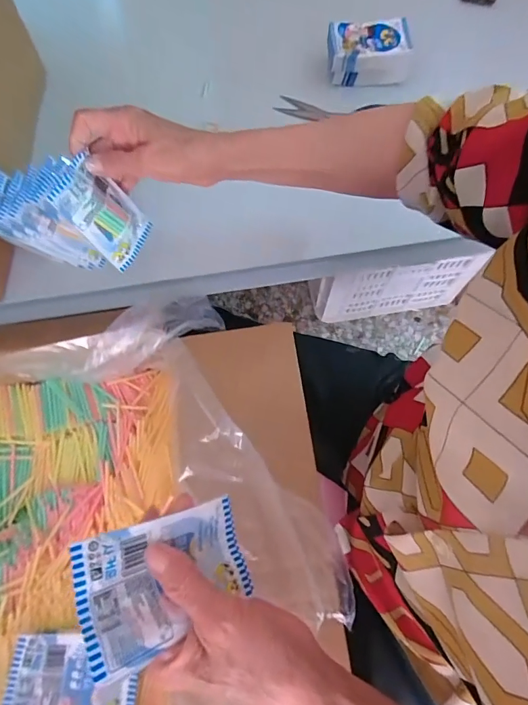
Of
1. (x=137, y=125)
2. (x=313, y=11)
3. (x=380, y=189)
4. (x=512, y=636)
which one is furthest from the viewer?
(x=313, y=11)

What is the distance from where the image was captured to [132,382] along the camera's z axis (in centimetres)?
49.2

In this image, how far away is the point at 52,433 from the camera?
1.531 feet

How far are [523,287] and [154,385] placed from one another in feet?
1.286

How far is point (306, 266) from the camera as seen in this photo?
0.509 m

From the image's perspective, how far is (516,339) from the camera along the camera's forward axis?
0.765 ft

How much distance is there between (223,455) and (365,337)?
35.38 inches

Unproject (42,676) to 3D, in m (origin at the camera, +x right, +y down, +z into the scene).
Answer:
(-0.184, 0.270, 0.338)

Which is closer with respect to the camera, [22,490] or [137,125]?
[137,125]

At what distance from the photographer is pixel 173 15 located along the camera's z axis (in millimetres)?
1115

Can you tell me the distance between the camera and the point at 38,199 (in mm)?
414

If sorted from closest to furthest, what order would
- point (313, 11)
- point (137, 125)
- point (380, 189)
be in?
1. point (137, 125)
2. point (380, 189)
3. point (313, 11)

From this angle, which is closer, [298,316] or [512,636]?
[512,636]

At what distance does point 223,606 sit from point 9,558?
298 millimetres

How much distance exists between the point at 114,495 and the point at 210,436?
150 mm

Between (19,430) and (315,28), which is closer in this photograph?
(19,430)

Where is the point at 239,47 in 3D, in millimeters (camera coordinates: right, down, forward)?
(-72, -888, 1180)

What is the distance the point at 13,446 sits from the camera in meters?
0.456

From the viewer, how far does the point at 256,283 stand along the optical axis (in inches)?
20.32

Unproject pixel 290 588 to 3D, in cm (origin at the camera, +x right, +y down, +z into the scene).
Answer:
(2.2, 19.6, 33.6)

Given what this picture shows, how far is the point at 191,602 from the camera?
8.65 inches

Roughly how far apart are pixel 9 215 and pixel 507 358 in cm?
45.4

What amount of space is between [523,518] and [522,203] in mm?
189
